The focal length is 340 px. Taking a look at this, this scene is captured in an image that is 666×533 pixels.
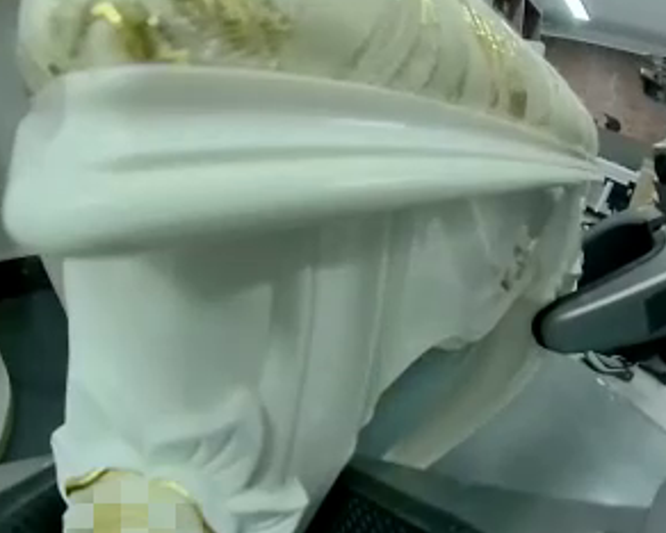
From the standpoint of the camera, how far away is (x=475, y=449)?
514 mm

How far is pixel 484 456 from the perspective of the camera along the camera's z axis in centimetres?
50.9

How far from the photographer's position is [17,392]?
324 mm

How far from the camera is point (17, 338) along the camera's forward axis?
0.404 m

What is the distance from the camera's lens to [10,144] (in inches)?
15.92

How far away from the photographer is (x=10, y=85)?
0.372 metres

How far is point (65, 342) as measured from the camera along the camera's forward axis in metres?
0.440
